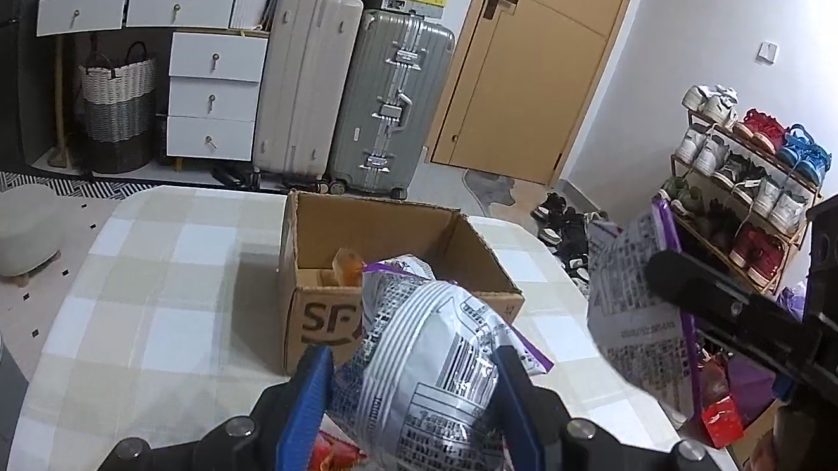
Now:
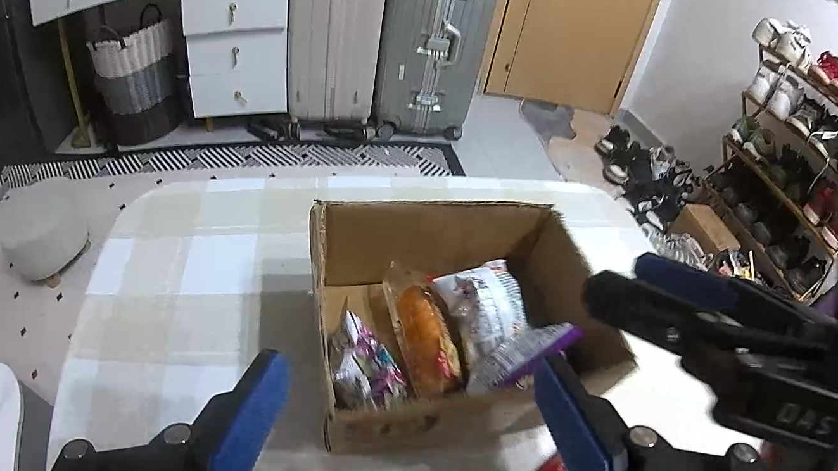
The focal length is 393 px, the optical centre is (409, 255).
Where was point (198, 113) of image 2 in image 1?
[170, 152]
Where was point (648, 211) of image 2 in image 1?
[578, 268]
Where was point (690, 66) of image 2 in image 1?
[626, 136]
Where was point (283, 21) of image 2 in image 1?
[258, 76]
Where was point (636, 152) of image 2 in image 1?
[570, 216]
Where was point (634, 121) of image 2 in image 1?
[572, 191]
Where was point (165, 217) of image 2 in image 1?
[160, 209]
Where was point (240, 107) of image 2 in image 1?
[209, 152]
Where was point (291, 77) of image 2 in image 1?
[258, 129]
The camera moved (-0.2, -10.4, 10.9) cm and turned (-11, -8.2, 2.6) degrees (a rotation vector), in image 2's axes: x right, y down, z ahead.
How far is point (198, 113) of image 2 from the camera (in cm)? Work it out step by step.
In image 1: (170, 152)
Lens distortion: too large to triangulate
Depth by eye ≈ 125.8 cm
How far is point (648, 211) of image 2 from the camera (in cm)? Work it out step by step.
In image 1: (578, 268)
Lens distortion: too large to triangulate
Depth by eye ≈ 135.9 cm
